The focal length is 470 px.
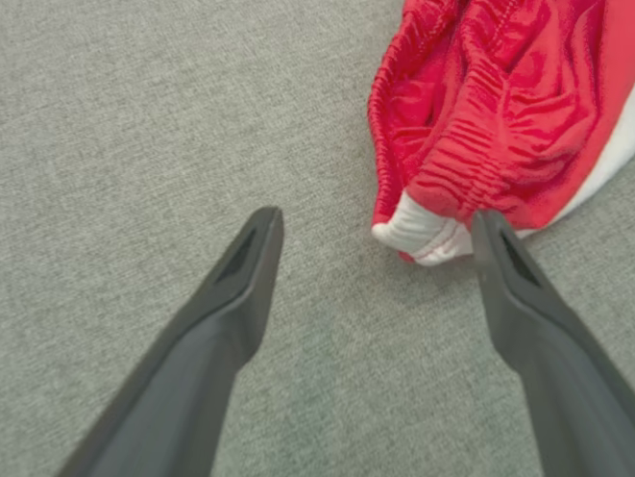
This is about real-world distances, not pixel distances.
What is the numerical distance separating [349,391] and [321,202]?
6.0cm

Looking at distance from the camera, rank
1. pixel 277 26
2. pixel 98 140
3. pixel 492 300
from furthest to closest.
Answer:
pixel 277 26, pixel 98 140, pixel 492 300

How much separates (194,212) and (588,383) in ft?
0.411

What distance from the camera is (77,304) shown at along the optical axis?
147 millimetres

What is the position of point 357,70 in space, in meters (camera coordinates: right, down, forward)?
(0.016, -0.067, 0.182)

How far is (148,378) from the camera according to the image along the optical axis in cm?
7.0

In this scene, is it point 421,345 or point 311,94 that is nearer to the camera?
point 421,345

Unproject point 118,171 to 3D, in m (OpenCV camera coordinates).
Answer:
(-0.067, -0.023, 0.166)

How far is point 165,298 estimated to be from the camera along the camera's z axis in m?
0.147

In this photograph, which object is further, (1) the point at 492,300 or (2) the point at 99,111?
(2) the point at 99,111

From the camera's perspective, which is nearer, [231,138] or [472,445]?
[472,445]

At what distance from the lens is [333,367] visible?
13.8 centimetres

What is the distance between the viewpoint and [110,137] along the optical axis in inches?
6.79

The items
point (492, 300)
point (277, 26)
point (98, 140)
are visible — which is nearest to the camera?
point (492, 300)

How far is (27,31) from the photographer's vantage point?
0.668ft

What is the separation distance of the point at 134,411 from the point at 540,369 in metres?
0.059

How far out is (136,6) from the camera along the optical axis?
0.207 meters

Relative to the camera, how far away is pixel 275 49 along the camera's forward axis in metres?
0.189

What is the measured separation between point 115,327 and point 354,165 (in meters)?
0.090

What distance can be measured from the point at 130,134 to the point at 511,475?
0.164m

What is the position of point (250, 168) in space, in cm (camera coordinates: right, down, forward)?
(-2.3, -2.4, 16.4)

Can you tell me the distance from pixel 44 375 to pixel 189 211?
0.061 m

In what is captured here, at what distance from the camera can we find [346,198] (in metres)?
0.158
